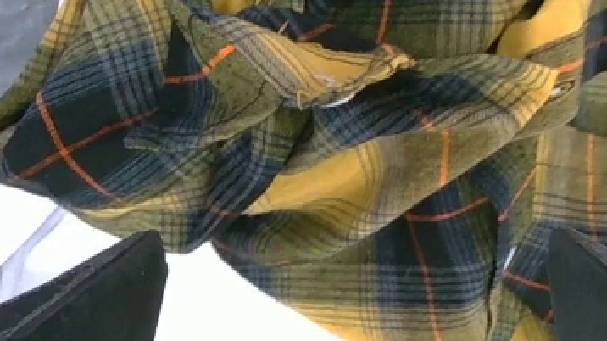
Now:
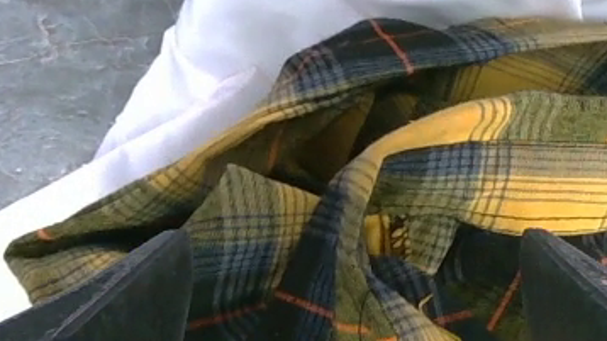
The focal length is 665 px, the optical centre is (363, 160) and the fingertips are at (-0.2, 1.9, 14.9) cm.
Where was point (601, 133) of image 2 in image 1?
out of view
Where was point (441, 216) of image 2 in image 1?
out of view
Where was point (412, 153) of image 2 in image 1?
out of view
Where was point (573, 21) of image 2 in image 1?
out of view
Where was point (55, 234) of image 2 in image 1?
out of view
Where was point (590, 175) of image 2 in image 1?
out of view
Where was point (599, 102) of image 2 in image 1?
out of view
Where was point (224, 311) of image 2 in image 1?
[133, 115]
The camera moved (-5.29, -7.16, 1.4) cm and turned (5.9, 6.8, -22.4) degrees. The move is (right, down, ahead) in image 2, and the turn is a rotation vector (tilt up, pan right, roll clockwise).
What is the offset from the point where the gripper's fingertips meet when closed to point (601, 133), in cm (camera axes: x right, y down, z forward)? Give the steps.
Same point in image 1: out of view, so can't triangulate
Depth ≈ 19.4 cm
Right of the camera = (x - centre x) · depth / focal length = (601 - 363) · 19.4 / 665 = 6.9 cm
Down from the camera = (y - centre y) · depth / focal length = (133 - 160) · 19.4 / 665 = -0.8 cm
Offset = (right, down, depth) - fingertips = (6.9, -0.8, 19.4) - (-0.2, 1.9, 14.9) = (7.1, -2.7, 4.5) cm
Would closing now pinch that exact spot? no
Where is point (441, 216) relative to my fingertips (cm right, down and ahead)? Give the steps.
Same point in image 1: out of view, so can't triangulate
Depth ≈ 20.6 cm
Right of the camera = (x - centre x) · depth / focal length = (441 - 363) · 20.6 / 665 = 2.4 cm
Down from the camera = (y - centre y) · depth / focal length = (216 - 160) · 20.6 / 665 = 1.7 cm
Offset = (right, down, depth) - fingertips = (2.4, 1.7, 20.6) - (-0.2, 1.9, 14.9) = (2.6, -0.2, 5.7) cm
Would closing now pinch that exact spot? no
